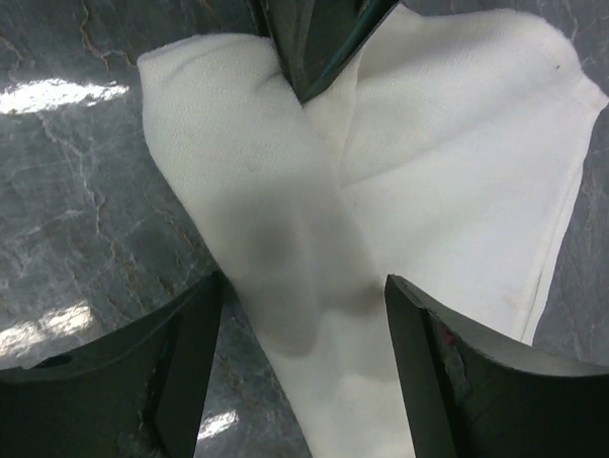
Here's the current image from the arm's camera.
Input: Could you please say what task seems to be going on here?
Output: Handling or folding a white cloth
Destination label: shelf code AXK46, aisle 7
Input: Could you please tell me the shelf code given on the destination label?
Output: AXK46
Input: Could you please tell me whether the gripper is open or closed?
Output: The gripper is open, with a wide gap between its fingers.
Input: Depth estimate for the napkin at pixel (441, 159), please. Answer in a sentence.
Output: The napkin at pixel (441, 159) lies at roughly 18.2 centimetres from the camera.
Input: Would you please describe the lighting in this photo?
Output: Dim, with bright reflections on the left
